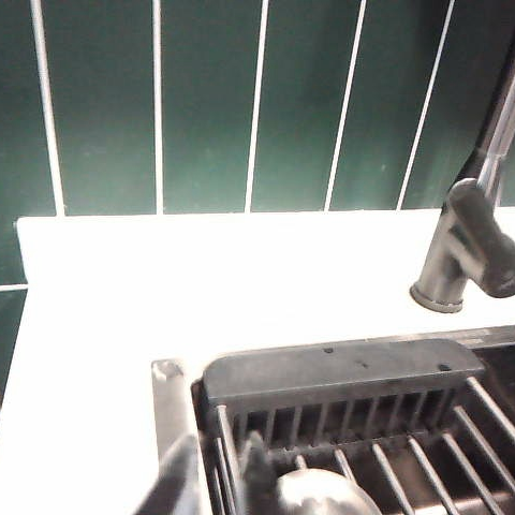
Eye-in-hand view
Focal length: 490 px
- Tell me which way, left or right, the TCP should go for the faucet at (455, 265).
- Right.
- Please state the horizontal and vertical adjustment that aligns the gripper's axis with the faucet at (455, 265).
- 16.1 cm right; 12.3 cm down.
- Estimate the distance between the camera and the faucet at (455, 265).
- About 40.7 cm.
